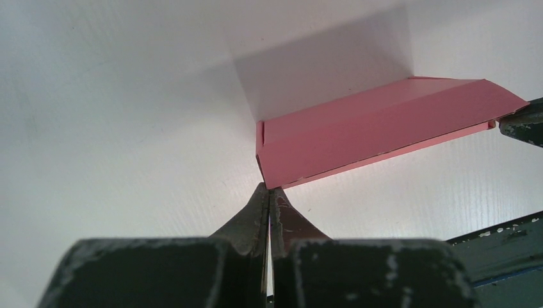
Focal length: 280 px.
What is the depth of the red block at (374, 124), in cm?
13.8
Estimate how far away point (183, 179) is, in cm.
23.3
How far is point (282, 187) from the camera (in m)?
0.13
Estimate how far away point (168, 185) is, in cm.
23.4
